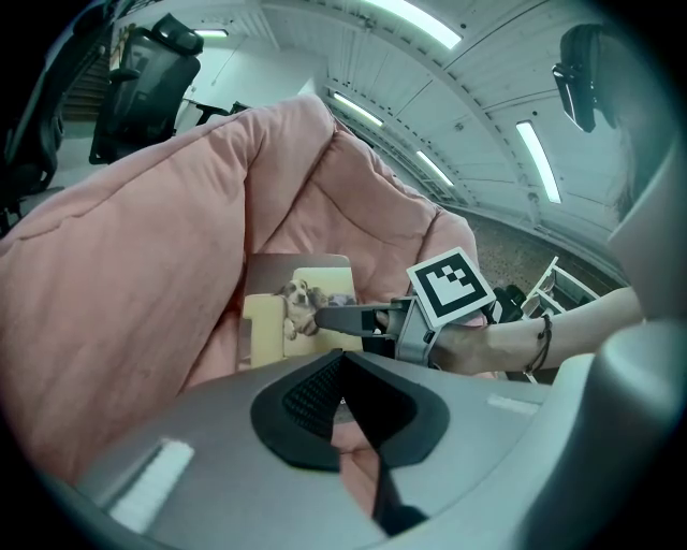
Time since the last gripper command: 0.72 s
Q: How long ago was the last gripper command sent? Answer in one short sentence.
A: The last gripper command was sent 0.72 s ago.
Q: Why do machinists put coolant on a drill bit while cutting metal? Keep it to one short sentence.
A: Coolant carries away heat and reduces friction, so the bit stays sharp longer.
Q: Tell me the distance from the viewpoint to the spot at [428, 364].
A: About 128 mm.
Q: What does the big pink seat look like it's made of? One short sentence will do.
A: It seems to be made of soft, padded fabric.
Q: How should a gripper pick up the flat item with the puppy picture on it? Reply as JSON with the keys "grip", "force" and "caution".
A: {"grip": "pinch it by an edge", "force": "gentle", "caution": "avoid bending or creasing it"}
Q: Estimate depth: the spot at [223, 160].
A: The camera is 151 mm from the spot at [223, 160].
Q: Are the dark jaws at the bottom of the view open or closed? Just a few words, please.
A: Partly open
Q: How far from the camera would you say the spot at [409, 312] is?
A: That's 140 mm.
